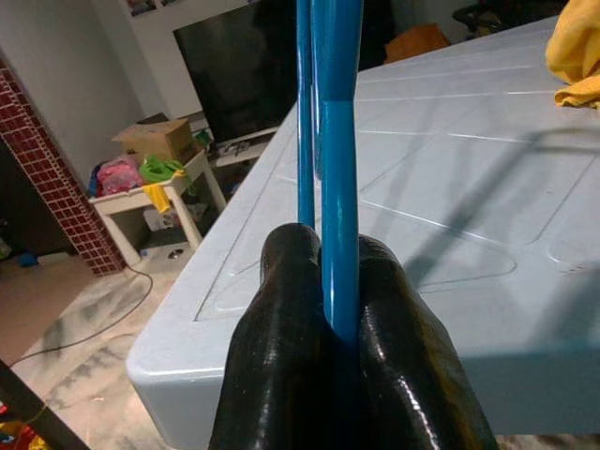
camera distance: the surface at (408, 185) less than the surface at (108, 363)? Return JSON.
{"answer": true}

Need depth of the surface at (9, 105) from the camera. Answer in inches. Return JSON.
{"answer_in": 59.7}

Find how much deeper the surface at (516, 77) is than the surface at (528, 123) in this image. Answer in inches. Return JSON.
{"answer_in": 4.8}

Which of the surface at (231, 264) or the surface at (351, 75) is the shorter distance from the camera? Return JSON.
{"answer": "surface at (351, 75)"}

Distance between the surface at (9, 105) and the surface at (351, 75) please
Answer in inches. Return JSON.
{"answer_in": 76.0}

Please determine how far apart the surface at (108, 363) and the surface at (408, 185) are. Answer in inches. Return JSON.
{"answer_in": 55.2}

Please compute the straight-line distance between the surface at (528, 123) and the surface at (516, 77). Answer in inches. Return JSON.
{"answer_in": 6.2}

